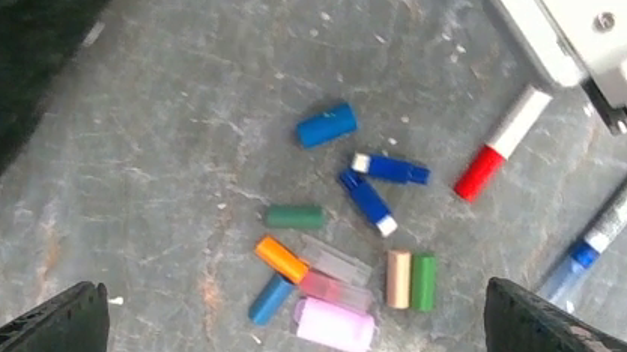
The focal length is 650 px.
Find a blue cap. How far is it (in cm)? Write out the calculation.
Pixel: (333, 124)
Edge pixels: (298, 139), (353, 115)
Size in the image = √((353 − 298)² + (139 − 115)²) = 60 px
Real size ≈ 3.2 cm
Depth = focal length × real size / size in the image = 650 × 3.2 / 60 = 34.7 cm
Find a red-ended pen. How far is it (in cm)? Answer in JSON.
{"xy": [524, 113], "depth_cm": 34.1}
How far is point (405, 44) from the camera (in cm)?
35.2
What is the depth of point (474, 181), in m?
0.345
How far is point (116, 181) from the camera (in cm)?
37.8
